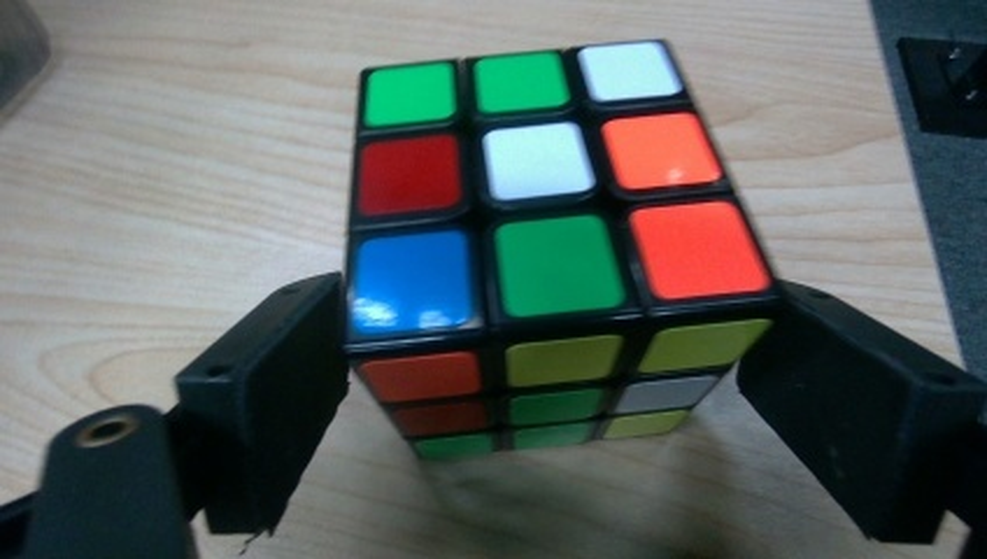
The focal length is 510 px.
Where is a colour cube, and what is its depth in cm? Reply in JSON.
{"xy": [564, 292], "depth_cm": 5.8}
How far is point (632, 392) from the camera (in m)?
0.075
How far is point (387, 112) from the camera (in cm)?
7.3
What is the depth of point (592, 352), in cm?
6.2
